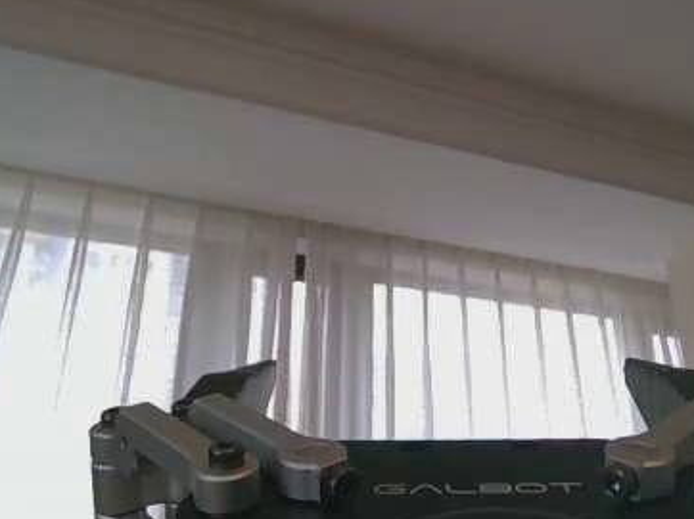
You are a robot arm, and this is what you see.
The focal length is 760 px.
(1) depth of the spot at [68, 62]
Solution: I'd say 1.83 m.
(2) camera to the spot at [476, 209] distance pls
Solution: Around 2.56 m.
(3) Find the distance between the spot at [263, 265] and the camera.
Solution: It's roughly 2.78 m from the lens.
(4) How far is the spot at [294, 182] from where the picture was taken?
Solution: Its depth is about 2.43 m.
(5) Which has the larger distance to the camera, the spot at [639, 299] or the spot at [319, 2]?
Solution: The spot at [639, 299].
